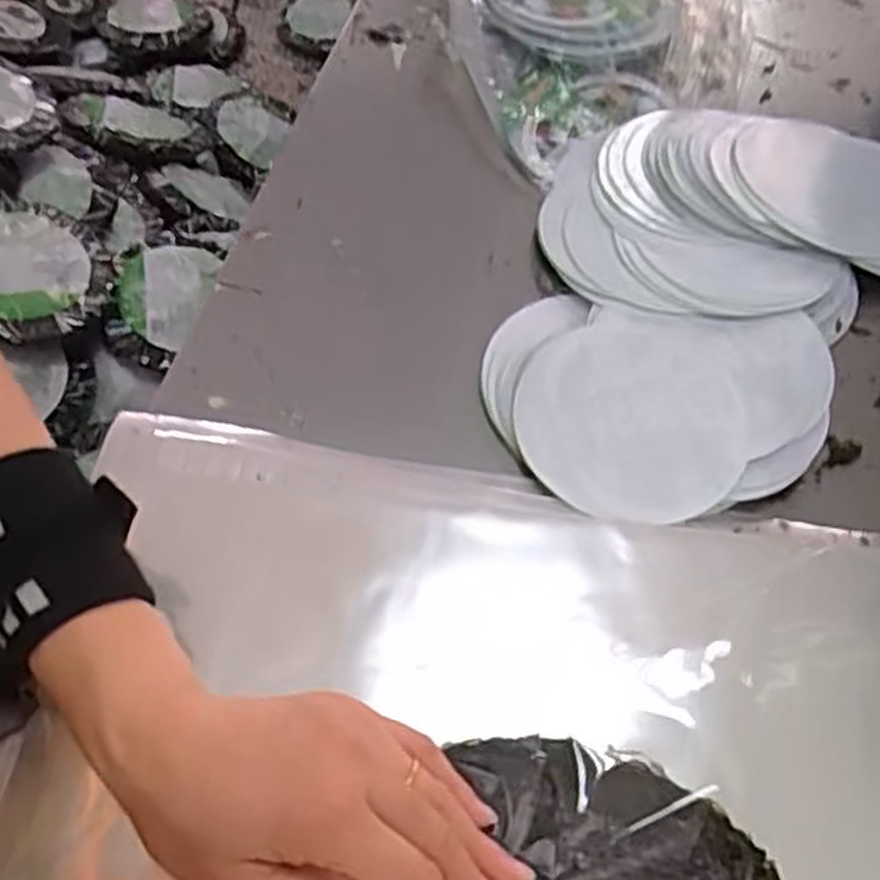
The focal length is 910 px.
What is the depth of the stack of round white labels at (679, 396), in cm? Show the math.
Edge pixels: (479, 387), (830, 415)
True size ≈ 18.7 cm
Apparent size = √((830 - 479)² + (415 - 387)²) = 352 px
Distance from the camera = focal length × true size / apparent size = 910 × 18.7 / 352 = 48.3 cm
